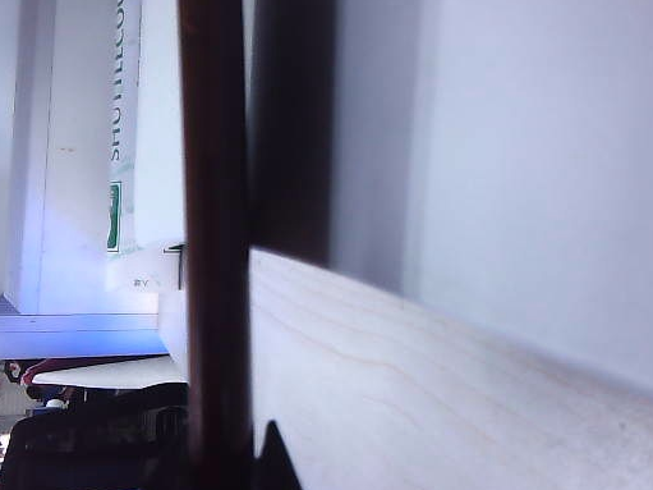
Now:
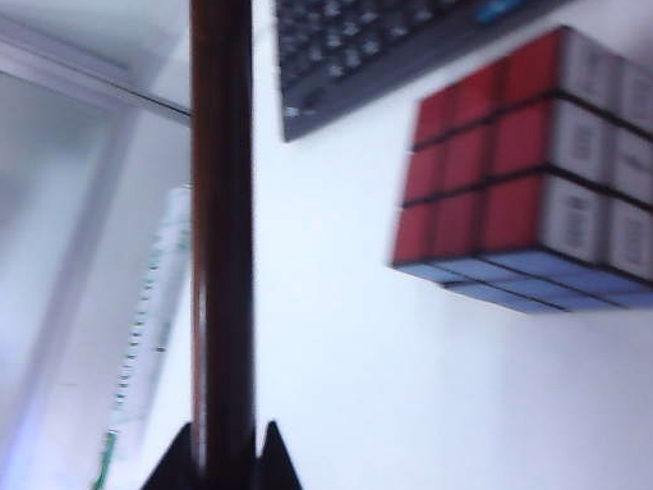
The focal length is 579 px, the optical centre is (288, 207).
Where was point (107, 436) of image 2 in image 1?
[112, 189]
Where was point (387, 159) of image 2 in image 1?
out of view
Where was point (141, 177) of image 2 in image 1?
out of view
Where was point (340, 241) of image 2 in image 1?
out of view
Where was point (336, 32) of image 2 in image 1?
out of view
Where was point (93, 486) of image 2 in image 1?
[109, 244]
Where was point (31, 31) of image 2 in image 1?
out of view
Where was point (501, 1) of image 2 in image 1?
out of view
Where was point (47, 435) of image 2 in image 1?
[58, 207]
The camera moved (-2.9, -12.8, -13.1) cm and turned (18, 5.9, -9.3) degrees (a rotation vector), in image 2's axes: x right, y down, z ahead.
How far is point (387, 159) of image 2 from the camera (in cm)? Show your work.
Match in image 1: out of view, so can't triangulate
Depth ~ 32.1 cm
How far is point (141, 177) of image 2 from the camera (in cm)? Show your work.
Match in image 1: out of view, so can't triangulate
Depth ~ 78.6 cm
